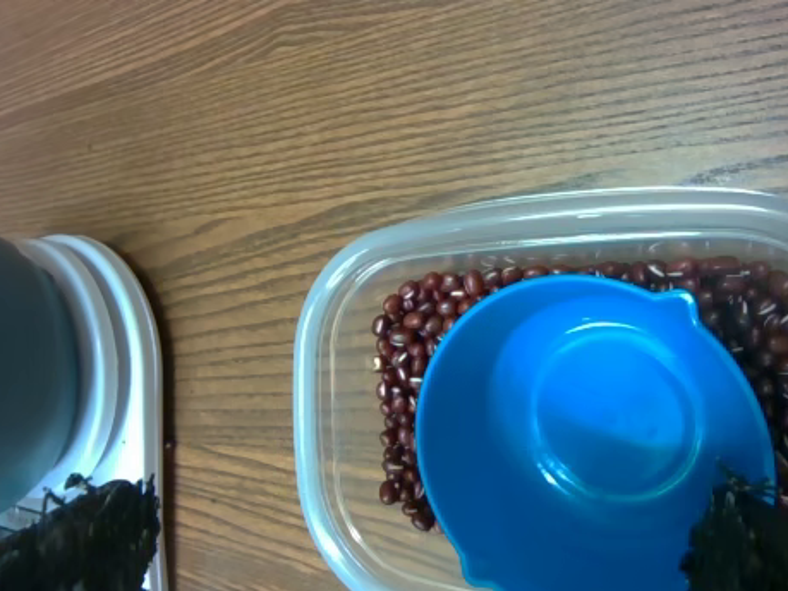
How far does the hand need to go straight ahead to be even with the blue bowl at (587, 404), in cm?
7.2 cm
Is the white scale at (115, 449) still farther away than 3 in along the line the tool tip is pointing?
yes
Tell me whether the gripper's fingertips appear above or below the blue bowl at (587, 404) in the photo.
below
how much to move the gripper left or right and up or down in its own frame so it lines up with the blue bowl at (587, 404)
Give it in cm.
right: 4.7 cm, then down: 2.8 cm
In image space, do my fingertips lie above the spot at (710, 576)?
yes
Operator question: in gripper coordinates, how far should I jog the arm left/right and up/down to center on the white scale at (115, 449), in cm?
left: 16.8 cm, then down: 11.7 cm
